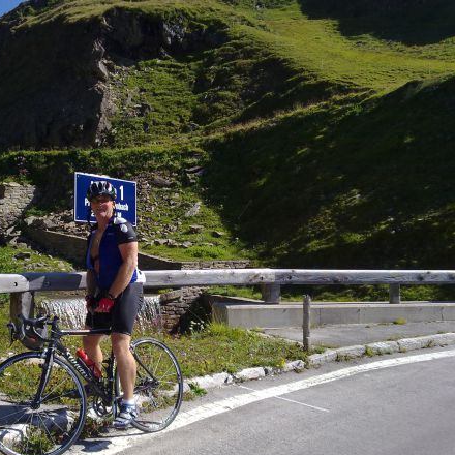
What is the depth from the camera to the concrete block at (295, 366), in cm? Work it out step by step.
Edge pixels: (283, 366), (305, 364)
Real size across the line of sight ≈ 28.1 cm
Apparent size = √((305 - 283)² + (366 - 364)²) = 22 px
Focal length ≈ 580 px
Depth = focal length · real size / apparent size = 580 · 28.1 / 22 = 740.8 cm
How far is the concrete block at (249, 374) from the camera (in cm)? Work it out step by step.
Edge pixels: (234, 376), (264, 371)
Real size across the line of sight ≈ 37.2 cm
Apparent size = √((264 - 234)² + (376 - 371)²) = 30 px
Depth = focal length · real size / apparent size = 580 · 37.2 / 30 = 719.2 cm
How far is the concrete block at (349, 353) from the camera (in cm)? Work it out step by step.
Edge pixels: (337, 355), (365, 350)
Real size across the line of sight ≈ 40.6 cm
Apparent size = √((365 - 337)² + (355 - 350)²) = 28 px
Depth = focal length · real size / apparent size = 580 · 40.6 / 28 = 841.0 cm
